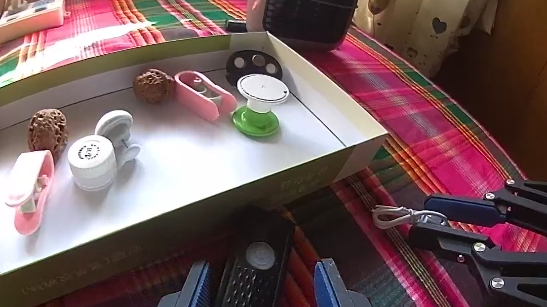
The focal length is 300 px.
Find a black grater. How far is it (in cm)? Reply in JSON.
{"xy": [250, 293], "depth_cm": 12.0}
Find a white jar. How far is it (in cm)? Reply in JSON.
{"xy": [93, 168], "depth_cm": 14.0}
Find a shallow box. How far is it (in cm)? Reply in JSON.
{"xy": [171, 245], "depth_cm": 13.4}
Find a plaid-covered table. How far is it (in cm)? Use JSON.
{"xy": [435, 132], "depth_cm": 27.4}
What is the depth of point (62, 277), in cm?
10.2
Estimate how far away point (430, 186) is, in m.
0.217
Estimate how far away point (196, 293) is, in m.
0.097
